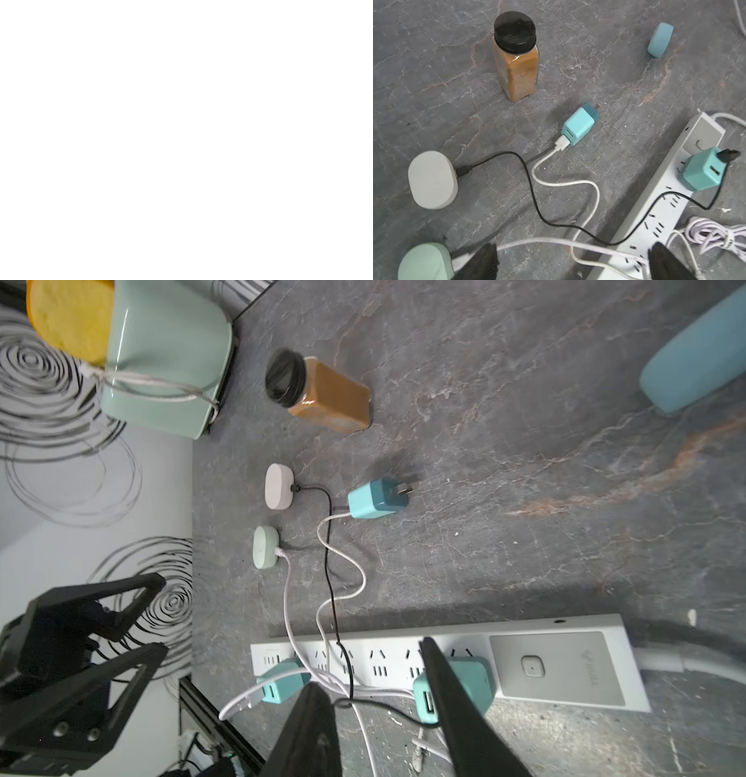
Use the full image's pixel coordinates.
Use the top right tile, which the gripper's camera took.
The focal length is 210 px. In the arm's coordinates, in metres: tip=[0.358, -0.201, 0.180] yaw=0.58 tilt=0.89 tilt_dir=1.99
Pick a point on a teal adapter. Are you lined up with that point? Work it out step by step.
Teal adapter: pixel (701, 172)
Spot straight below the gripper: (542, 235)
Gap right in the image ≈ 0.168 m
Gap up in the image ≈ 0.062 m
Image right, in the arm's axes = (cos(yaw), sin(yaw)) = (cos(0.58), sin(0.58)) = (0.836, 0.548)
Image up, in the arm's axes = (-sin(yaw), cos(yaw)) = (-0.548, 0.836)
Move = gap right * image right + gap up * image up = 0.168 * (0.836, 0.548) + 0.062 * (-0.548, 0.836) = (0.106, 0.144) m
Goal = tip + move = (0.358, -0.201) + (0.106, 0.144) = (0.464, -0.057) m
Distance to move = sqrt(0.106^2 + 0.144^2) = 0.179 m
Lined up (within 0.02 m)? 0.179 >= 0.02, so no
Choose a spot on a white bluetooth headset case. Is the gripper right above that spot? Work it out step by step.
White bluetooth headset case: pixel (433, 179)
Spot straight below the gripper: (542, 235)
Gap right in the image ≈ -0.121 m
Gap up in the image ≈ 0.052 m
Image right, in the arm's axes = (cos(yaw), sin(yaw)) = (cos(0.58), sin(0.58)) = (0.836, 0.548)
Image up, in the arm's axes = (-sin(yaw), cos(yaw)) = (-0.548, 0.836)
Move = gap right * image right + gap up * image up = -0.121 * (0.836, 0.548) + 0.052 * (-0.548, 0.836) = (-0.130, -0.023) m
Goal = tip + move = (0.358, -0.201) + (-0.130, -0.023) = (0.228, -0.224) m
Distance to move = sqrt((-0.130)^2 + (-0.023)^2) = 0.132 m
Lined up (within 0.02 m)? 0.132 >= 0.02, so no
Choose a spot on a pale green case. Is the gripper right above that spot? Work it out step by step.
Pale green case: pixel (424, 276)
Spot straight below the gripper: (542, 235)
Gap right in the image ≈ -0.110 m
Gap up in the image ≈ -0.031 m
Image right, in the arm's axes = (cos(yaw), sin(yaw)) = (cos(0.58), sin(0.58)) = (0.836, 0.548)
Image up, in the arm's axes = (-sin(yaw), cos(yaw)) = (-0.548, 0.836)
Move = gap right * image right + gap up * image up = -0.110 * (0.836, 0.548) + (-0.031) * (-0.548, 0.836) = (-0.075, -0.086) m
Goal = tip + move = (0.358, -0.201) + (-0.075, -0.086) = (0.283, -0.287) m
Distance to move = sqrt((-0.075)^2 + (-0.086)^2) = 0.114 m
Lined up (within 0.02 m)? 0.114 >= 0.02, so no
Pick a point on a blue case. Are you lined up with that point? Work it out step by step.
Blue case: pixel (660, 40)
Spot straight below the gripper: (542, 235)
Gap right in the image ≈ 0.180 m
Gap up in the image ≈ 0.280 m
Image right, in the arm's axes = (cos(yaw), sin(yaw)) = (cos(0.58), sin(0.58)) = (0.836, 0.548)
Image up, in the arm's axes = (-sin(yaw), cos(yaw)) = (-0.548, 0.836)
Move = gap right * image right + gap up * image up = 0.180 * (0.836, 0.548) + 0.280 * (-0.548, 0.836) = (-0.003, 0.333) m
Goal = tip + move = (0.358, -0.201) + (-0.003, 0.333) = (0.355, 0.132) m
Distance to move = sqrt((-0.003)^2 + 0.333^2) = 0.333 m
Lined up (within 0.02 m)? 0.333 >= 0.02, so no
